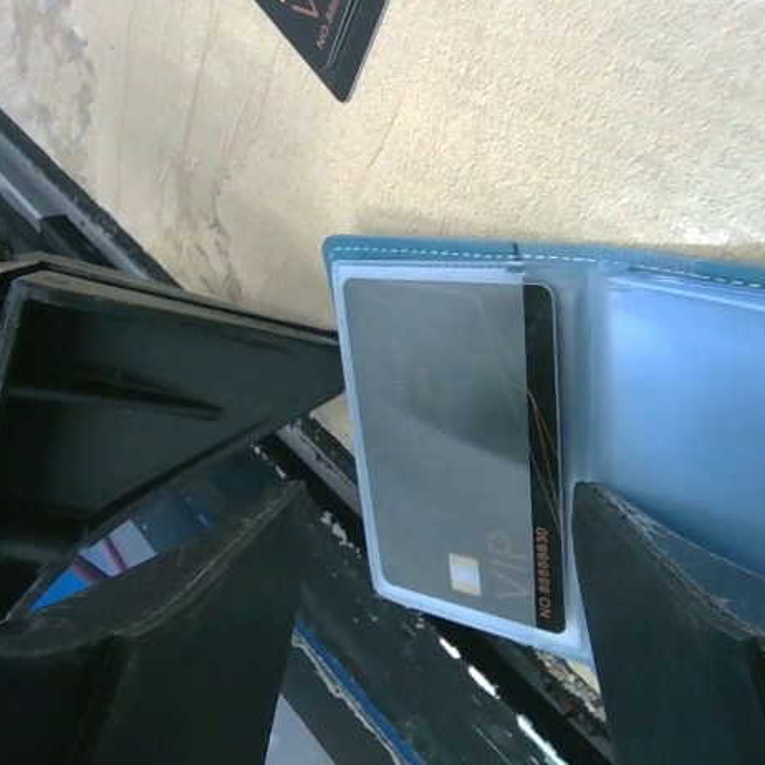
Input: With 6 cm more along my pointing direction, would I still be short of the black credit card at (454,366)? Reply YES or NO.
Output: NO.
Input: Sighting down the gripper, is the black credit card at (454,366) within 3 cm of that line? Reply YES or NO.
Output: YES.
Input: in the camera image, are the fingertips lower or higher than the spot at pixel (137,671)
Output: Higher.
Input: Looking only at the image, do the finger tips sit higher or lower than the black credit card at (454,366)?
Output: Lower.
